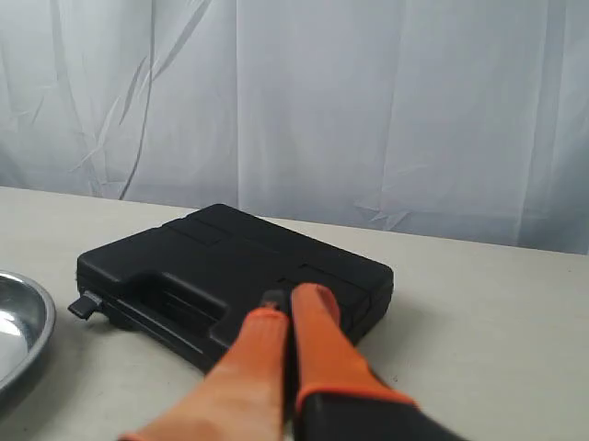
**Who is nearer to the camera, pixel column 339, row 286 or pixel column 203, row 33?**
pixel column 339, row 286

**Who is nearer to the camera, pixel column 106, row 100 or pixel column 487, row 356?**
pixel column 487, row 356

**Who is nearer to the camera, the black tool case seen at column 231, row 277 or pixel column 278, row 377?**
pixel column 278, row 377

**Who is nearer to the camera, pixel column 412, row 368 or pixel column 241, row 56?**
pixel column 412, row 368

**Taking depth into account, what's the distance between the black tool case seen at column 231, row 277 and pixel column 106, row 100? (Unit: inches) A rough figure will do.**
18

